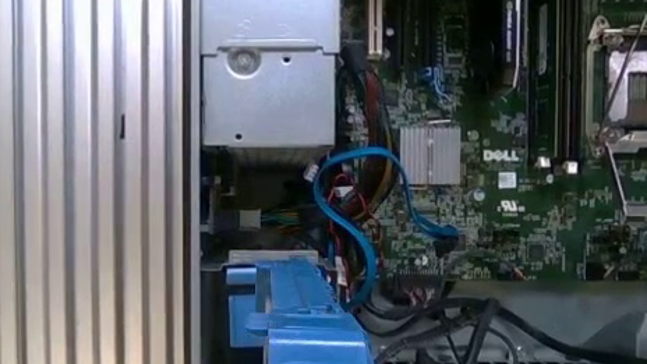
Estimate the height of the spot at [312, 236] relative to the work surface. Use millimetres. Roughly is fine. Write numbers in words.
sixty-nine millimetres
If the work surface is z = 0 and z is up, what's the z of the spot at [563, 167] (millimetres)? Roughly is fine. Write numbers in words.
thirty-six millimetres
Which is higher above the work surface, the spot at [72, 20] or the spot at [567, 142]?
the spot at [567, 142]
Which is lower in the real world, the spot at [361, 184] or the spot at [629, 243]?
the spot at [629, 243]
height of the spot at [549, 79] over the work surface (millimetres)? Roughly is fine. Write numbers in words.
forty-four millimetres
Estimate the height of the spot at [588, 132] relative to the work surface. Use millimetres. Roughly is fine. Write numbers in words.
twenty millimetres
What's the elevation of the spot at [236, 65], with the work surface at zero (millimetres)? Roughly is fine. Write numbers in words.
one hundred sixty-five millimetres
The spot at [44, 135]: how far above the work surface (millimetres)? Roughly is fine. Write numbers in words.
zero millimetres
